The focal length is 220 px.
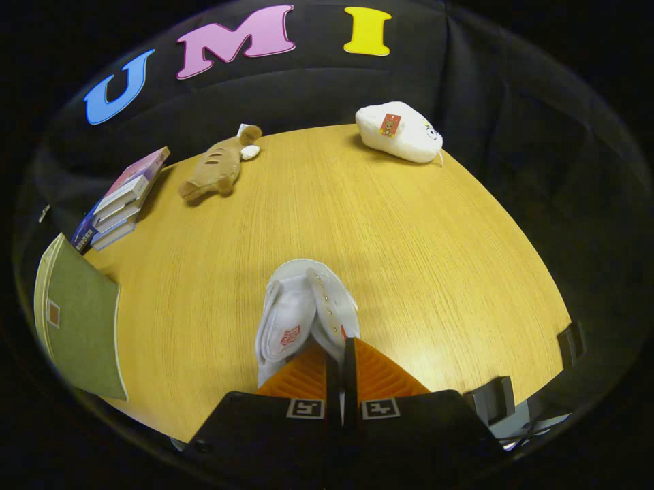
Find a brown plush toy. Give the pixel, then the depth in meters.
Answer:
[219, 167], 0.376 meters

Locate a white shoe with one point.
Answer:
[304, 317]

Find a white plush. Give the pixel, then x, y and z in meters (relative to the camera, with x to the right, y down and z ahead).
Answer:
(399, 131), at (0.126, -0.239, 0.342)

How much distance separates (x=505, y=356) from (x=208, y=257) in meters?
0.410

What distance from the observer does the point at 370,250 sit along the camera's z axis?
27.4 cm

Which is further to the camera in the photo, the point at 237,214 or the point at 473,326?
the point at 237,214

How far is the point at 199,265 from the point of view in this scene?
0.290 meters

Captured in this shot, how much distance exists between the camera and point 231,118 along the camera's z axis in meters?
0.541

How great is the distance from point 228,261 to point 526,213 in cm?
85.8

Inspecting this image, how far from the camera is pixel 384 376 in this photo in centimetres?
8.5

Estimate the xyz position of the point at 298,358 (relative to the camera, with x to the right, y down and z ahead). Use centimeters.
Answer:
(-1.7, 7.1, 10.7)

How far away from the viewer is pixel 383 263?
0.259 metres

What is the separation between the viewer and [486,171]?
63.8 centimetres

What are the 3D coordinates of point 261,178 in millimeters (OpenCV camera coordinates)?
(-133, -154, 423)

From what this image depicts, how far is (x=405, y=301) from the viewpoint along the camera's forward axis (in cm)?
22.1

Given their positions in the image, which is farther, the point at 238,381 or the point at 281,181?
the point at 281,181

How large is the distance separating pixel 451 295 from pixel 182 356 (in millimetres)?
329

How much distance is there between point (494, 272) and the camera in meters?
0.226

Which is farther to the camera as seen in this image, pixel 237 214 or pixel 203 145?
pixel 203 145

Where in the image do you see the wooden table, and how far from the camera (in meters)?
(419,252), 0.264 meters

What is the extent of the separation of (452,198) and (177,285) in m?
0.466
